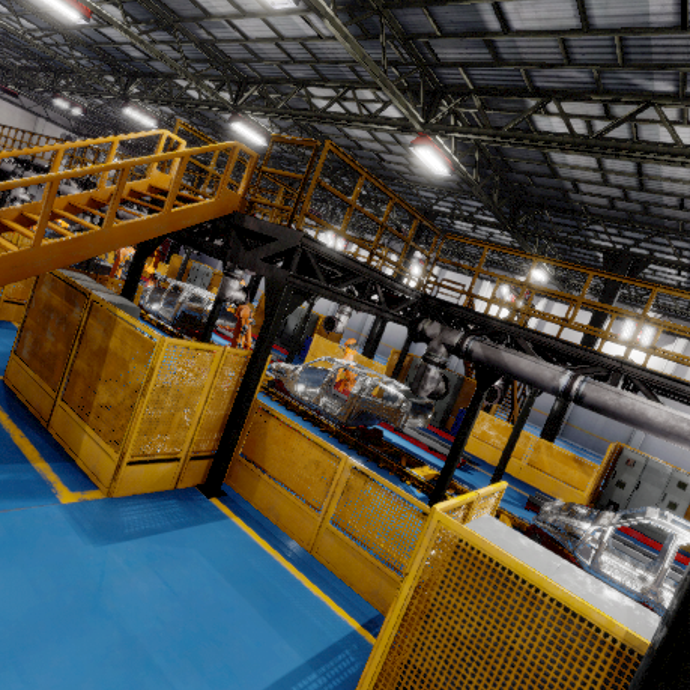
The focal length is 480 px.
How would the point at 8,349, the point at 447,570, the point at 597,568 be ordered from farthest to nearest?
the point at 8,349, the point at 597,568, the point at 447,570

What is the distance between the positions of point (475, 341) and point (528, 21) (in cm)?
571

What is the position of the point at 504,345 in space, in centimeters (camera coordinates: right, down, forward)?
(301, 0, 914)

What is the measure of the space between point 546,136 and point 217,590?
10318 mm

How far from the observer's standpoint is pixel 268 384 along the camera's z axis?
14.2 meters

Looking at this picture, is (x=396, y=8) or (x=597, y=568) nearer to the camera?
(x=597, y=568)

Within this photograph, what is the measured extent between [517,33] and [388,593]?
31.5 ft

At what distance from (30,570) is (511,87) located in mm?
12088

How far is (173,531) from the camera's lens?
20.0 ft

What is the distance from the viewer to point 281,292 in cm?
701

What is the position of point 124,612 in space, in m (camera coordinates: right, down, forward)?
(-2.11, 2.55, 4.56)

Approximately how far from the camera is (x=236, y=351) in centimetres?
707

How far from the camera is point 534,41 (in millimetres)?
8972

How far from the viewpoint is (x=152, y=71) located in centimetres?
1929

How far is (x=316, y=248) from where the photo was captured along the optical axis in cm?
726

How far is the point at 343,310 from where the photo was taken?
54.0 ft

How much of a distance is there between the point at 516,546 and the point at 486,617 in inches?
23.3

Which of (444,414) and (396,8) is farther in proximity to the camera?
(444,414)

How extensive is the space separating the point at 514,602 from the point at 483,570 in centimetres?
32

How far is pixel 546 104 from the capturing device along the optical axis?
34.0 feet

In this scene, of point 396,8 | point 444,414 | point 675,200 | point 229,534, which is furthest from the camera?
point 444,414

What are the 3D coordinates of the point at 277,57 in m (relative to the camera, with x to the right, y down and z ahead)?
(-1.94, -8.22, 13.76)

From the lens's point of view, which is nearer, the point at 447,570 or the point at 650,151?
the point at 447,570
